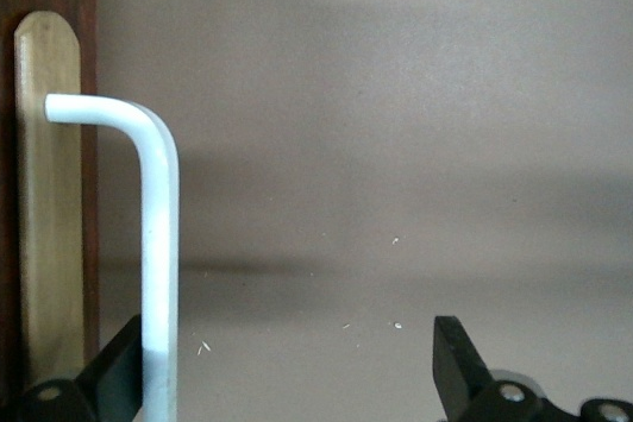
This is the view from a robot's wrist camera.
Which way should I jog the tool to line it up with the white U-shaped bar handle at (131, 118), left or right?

Left

